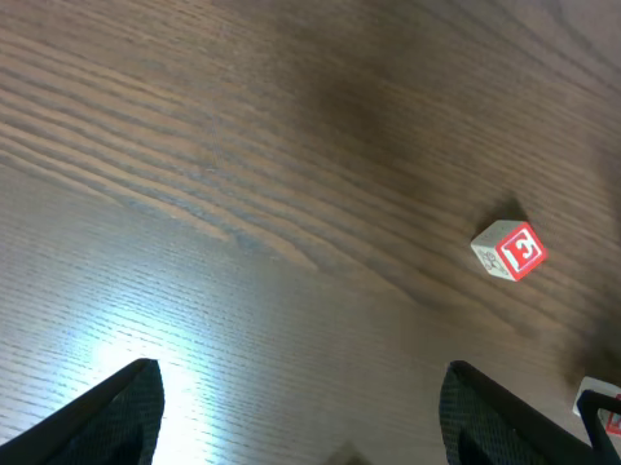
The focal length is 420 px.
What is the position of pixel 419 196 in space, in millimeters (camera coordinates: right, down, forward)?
(78, -25, 302)

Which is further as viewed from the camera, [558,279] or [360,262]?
[558,279]

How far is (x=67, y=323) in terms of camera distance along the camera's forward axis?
0.877 ft

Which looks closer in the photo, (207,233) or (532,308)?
(207,233)

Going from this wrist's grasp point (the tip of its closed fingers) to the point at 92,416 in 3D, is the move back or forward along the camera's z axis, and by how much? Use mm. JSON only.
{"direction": "back", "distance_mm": 29}

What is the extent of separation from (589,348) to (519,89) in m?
0.208

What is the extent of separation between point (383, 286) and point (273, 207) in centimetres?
9.6

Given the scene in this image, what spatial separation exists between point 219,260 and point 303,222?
0.062 metres

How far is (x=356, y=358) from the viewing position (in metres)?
0.301

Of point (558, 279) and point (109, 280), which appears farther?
point (558, 279)

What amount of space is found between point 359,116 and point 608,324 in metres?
0.257

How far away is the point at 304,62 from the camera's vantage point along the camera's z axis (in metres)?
0.283

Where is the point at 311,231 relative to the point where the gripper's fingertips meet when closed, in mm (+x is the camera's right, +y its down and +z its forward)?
(4, -34, 195)

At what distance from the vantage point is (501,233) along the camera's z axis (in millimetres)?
291

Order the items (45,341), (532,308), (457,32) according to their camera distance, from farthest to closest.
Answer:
(532,308) → (457,32) → (45,341)

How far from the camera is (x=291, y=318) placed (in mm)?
292

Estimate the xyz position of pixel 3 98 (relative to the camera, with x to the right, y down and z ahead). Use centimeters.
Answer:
(-19.1, -8.3, 25.3)

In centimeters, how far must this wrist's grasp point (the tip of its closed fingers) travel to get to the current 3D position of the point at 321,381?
21.6

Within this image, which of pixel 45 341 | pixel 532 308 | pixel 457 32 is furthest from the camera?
pixel 532 308

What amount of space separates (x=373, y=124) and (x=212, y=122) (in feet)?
0.359

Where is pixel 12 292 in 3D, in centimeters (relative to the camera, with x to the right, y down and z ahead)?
(-19.0, 3.8, 26.0)

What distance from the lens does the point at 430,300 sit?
308 millimetres

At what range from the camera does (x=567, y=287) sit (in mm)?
327

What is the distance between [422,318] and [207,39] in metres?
0.243

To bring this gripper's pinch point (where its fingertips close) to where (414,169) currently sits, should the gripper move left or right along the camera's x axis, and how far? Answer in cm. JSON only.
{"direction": "right", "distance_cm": 7.7}

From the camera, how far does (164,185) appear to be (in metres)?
0.272

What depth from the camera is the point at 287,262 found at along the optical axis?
28.9 cm
